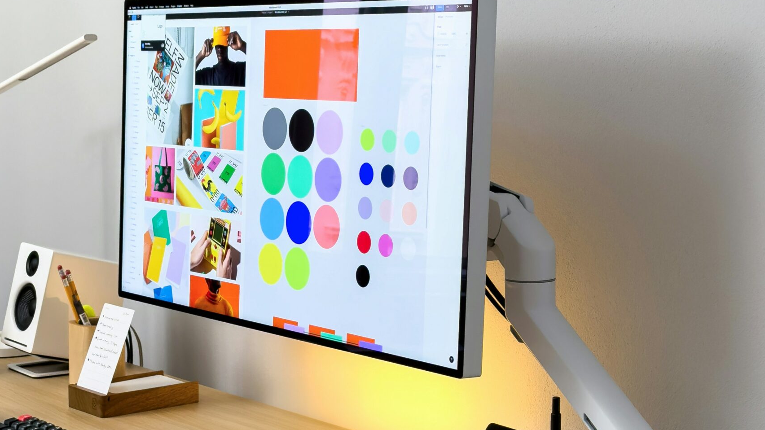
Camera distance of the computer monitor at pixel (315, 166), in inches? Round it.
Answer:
82
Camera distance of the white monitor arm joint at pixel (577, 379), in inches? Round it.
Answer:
75
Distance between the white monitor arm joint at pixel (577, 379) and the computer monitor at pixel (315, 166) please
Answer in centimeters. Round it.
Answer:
37
